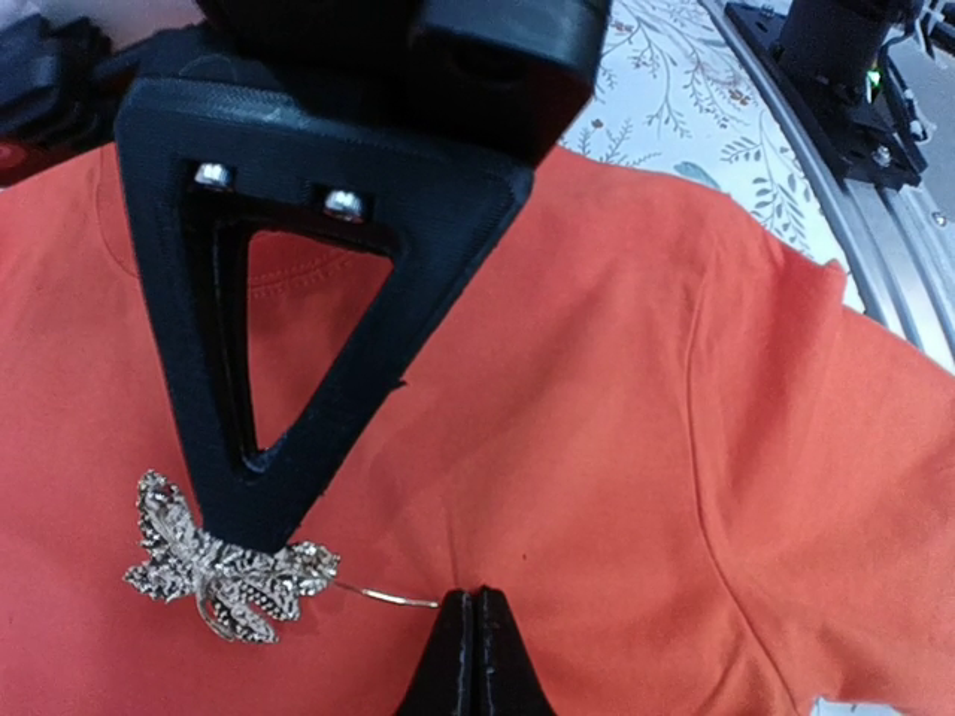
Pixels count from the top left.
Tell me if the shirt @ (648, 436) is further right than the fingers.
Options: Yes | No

Yes

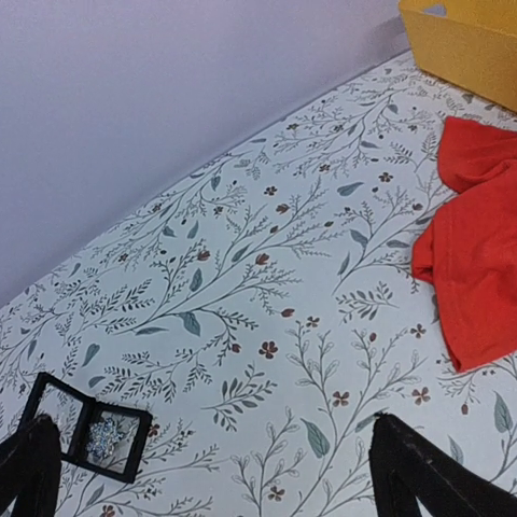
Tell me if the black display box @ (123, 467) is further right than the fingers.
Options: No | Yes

No

